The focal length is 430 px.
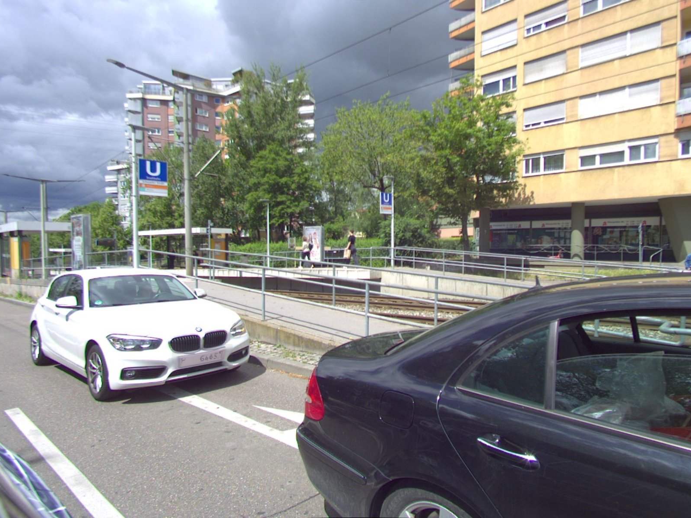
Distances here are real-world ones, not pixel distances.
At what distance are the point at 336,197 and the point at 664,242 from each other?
46383 millimetres

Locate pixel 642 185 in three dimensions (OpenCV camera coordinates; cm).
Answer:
(1528, -365, 2152)

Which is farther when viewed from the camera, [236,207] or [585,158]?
[236,207]

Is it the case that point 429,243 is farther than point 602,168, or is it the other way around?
point 429,243

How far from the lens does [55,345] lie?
19.5 ft

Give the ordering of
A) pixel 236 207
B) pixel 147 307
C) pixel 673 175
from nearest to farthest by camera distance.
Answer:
1. pixel 147 307
2. pixel 673 175
3. pixel 236 207

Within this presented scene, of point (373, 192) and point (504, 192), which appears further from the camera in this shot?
point (373, 192)

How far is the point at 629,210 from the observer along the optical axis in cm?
2545

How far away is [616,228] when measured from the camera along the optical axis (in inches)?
1033

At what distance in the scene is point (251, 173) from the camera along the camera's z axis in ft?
185

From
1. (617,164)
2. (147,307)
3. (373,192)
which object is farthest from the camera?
(373,192)

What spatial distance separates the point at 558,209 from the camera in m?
28.2

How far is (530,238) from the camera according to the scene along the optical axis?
29215 millimetres

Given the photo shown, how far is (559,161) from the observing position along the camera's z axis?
24.8m

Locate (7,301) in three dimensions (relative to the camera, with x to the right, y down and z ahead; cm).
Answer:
(-1565, 189, 2068)

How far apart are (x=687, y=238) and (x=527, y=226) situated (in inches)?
377

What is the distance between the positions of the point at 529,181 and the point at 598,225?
5.36 m

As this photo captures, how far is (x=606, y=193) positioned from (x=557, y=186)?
2.69 meters

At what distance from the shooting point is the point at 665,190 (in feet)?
68.2

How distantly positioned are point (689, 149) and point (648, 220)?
15.9ft

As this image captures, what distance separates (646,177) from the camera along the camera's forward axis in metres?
21.4

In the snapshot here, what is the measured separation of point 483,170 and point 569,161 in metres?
5.24

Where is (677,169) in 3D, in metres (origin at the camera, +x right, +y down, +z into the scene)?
(16.23, -4.26, 20.38)
